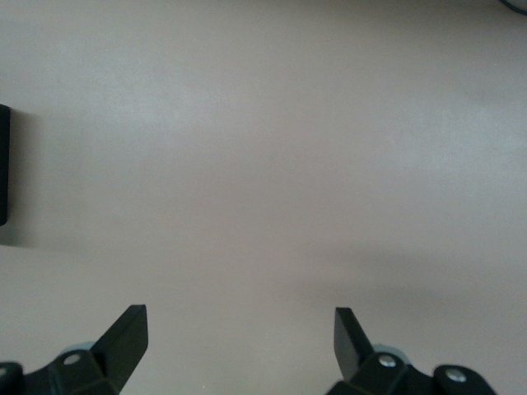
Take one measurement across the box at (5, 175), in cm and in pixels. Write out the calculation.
True span ≈ 21.4 cm
Edges: (5, 105), (5, 223)
Apparent span = 223 - 105 = 118 px
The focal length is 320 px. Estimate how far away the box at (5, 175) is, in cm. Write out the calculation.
Distance from the camera = focal length * true span / apparent span = 320 * 21.4 / 118 = 58.0 cm
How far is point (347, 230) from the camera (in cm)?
59.1
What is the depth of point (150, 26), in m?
0.55
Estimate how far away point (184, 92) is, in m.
0.57
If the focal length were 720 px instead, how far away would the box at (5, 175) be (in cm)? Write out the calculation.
Distance from the camera = focal length * true span / apparent span = 720 * 21.4 / 118 = 130.6 cm
